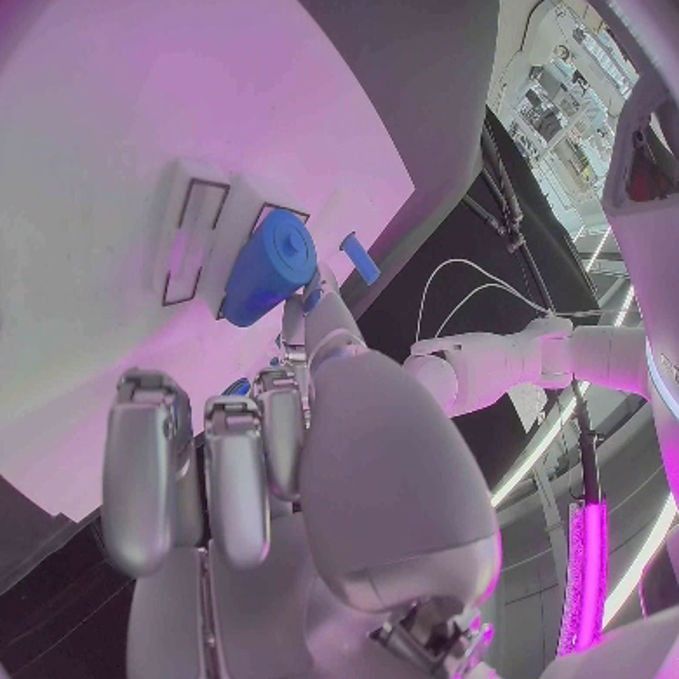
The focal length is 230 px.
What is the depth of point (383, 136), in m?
0.140
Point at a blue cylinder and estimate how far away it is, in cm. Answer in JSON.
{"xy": [277, 258], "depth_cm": 9.9}
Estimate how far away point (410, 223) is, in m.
0.374
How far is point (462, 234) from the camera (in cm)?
59.6
